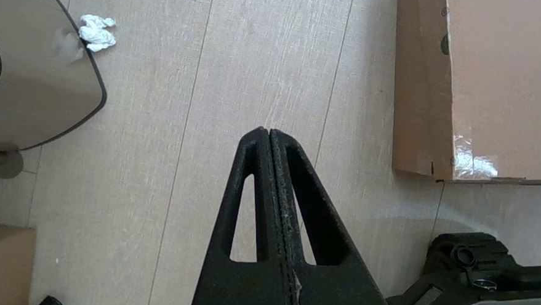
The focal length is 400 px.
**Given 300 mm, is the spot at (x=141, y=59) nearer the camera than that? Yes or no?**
no

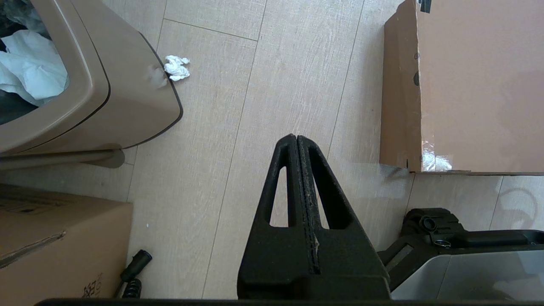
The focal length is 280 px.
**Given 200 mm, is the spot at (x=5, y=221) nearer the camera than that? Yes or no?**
no

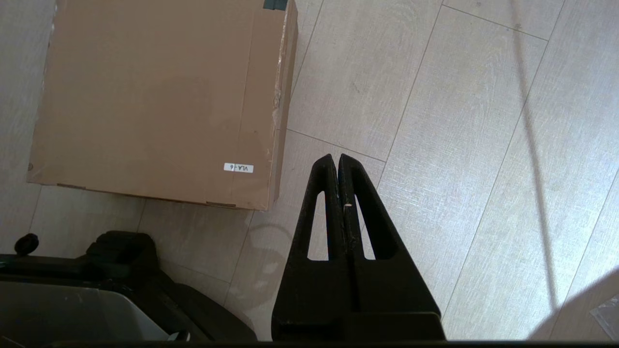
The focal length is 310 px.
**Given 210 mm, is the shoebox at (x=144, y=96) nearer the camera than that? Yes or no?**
no

